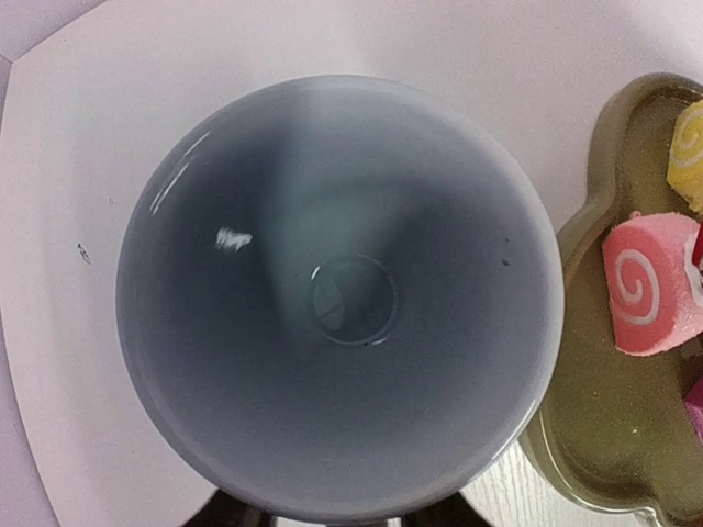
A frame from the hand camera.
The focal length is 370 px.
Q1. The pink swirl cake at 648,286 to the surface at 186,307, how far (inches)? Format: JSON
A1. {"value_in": 6.4}

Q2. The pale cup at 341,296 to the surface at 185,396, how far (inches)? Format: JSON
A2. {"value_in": 3.3}

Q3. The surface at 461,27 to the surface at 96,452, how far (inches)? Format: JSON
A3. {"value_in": 12.3}

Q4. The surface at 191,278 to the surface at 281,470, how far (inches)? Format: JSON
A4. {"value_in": 2.0}

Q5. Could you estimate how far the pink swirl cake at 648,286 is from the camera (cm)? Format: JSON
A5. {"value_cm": 11.4}

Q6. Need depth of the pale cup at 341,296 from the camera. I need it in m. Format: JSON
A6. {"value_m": 0.147}

